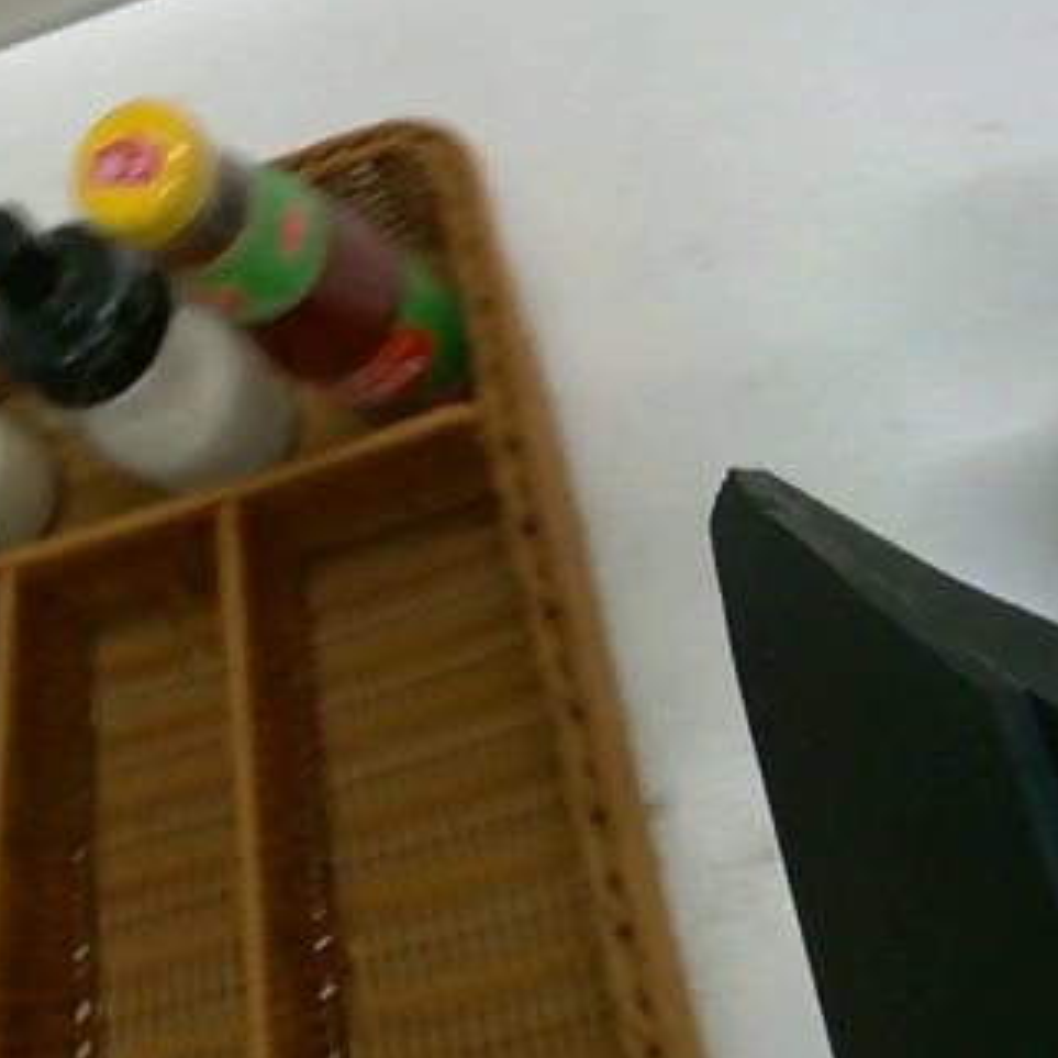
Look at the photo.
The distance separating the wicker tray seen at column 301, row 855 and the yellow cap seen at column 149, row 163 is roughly 205mm.
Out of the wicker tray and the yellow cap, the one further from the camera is the wicker tray.
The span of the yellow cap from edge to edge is 33mm.
